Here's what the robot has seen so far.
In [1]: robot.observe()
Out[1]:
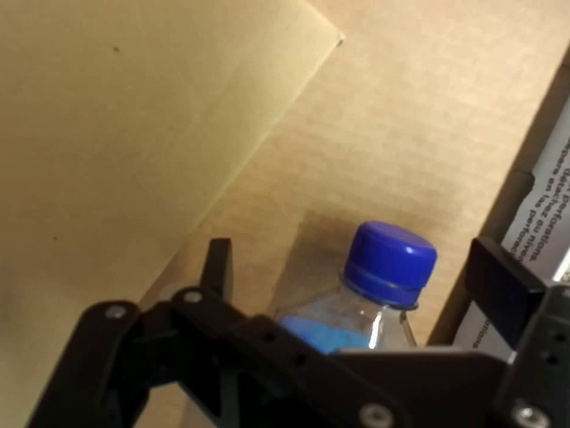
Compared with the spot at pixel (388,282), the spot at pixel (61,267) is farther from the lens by 2.7 centimeters.
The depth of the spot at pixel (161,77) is 15.5 centimeters.
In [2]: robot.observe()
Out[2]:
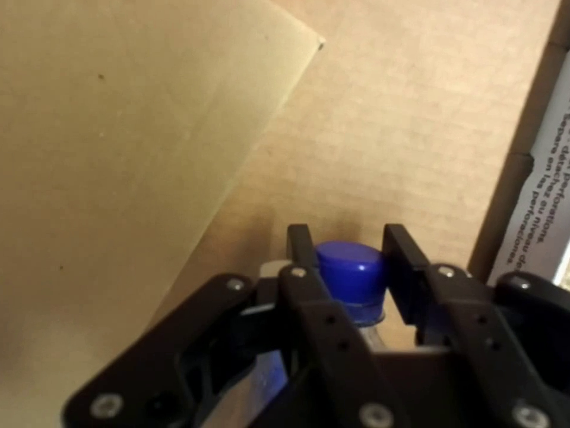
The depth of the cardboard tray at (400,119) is 18.4 centimeters.
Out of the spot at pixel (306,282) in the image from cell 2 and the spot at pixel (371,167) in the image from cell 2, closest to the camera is the spot at pixel (306,282) in the image from cell 2.
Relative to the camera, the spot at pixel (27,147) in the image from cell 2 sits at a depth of 16.0 centimeters.
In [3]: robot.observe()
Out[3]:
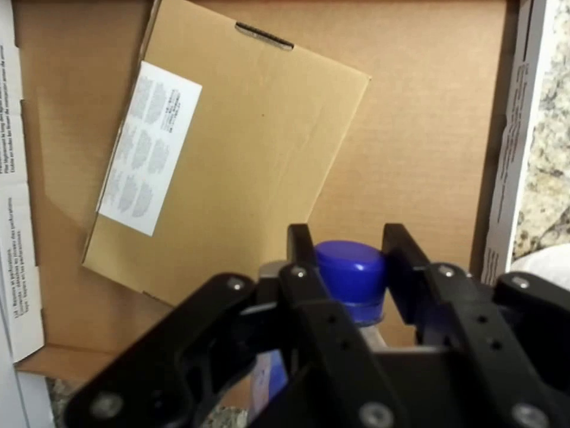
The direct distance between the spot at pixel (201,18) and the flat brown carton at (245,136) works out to 8.8 centimeters.
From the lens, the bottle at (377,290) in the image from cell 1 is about 14.8 centimeters away.
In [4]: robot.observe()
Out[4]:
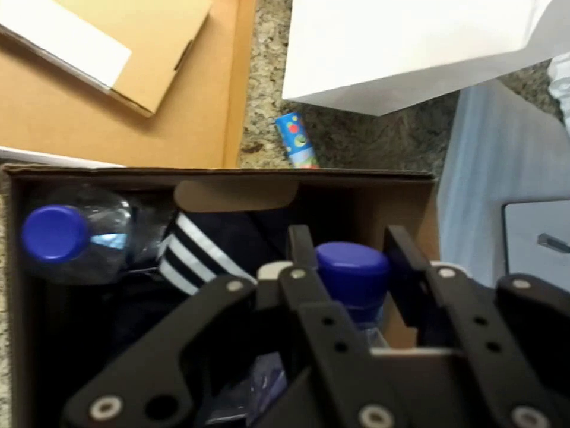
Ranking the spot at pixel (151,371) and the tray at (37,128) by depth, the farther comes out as the tray at (37,128).
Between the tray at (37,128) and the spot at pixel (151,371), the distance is 45.9 centimeters.
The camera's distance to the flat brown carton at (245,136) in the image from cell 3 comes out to 32.3 centimeters.
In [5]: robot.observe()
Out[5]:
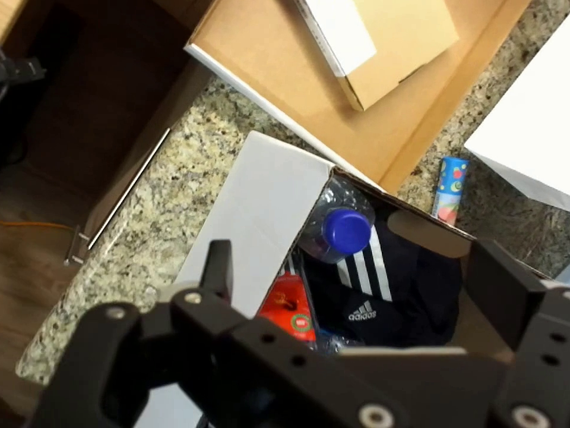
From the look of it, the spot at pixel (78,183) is 129.2 centimeters from the camera.
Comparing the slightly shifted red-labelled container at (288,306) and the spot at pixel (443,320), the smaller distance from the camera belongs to the slightly shifted red-labelled container at (288,306).
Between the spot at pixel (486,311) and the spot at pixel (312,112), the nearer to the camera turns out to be the spot at pixel (486,311).
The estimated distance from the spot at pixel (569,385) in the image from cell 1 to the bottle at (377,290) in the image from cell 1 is 7.1 centimeters.
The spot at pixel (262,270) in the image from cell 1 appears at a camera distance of 20.1 centimeters.
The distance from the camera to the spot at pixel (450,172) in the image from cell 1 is 19.1 centimeters.
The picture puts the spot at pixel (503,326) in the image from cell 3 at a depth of 9.8 centimeters.
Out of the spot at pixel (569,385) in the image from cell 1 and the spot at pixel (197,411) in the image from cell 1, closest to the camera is the spot at pixel (569,385) in the image from cell 1.
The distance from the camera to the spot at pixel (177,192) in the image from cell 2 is 16.5 centimeters.
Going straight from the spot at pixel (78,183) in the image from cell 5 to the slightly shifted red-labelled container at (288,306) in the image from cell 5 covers 114.5 centimeters.
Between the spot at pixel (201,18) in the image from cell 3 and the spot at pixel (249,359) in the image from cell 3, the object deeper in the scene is the spot at pixel (201,18) in the image from cell 3.
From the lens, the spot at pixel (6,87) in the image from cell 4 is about 44.7 centimeters away.
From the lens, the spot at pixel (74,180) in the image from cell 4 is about 25.1 centimeters away.
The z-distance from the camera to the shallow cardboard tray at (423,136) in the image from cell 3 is 33.0 centimeters.
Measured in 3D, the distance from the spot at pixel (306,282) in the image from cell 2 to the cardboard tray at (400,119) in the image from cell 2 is 9.5 centimeters.
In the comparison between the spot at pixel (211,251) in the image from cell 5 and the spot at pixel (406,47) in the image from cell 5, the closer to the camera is the spot at pixel (211,251) in the image from cell 5.
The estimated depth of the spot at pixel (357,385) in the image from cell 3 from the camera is 7.6 centimeters.
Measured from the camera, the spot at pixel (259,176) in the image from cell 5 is 44.0 centimeters away.
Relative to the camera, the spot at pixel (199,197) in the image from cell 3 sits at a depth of 33.8 centimeters.
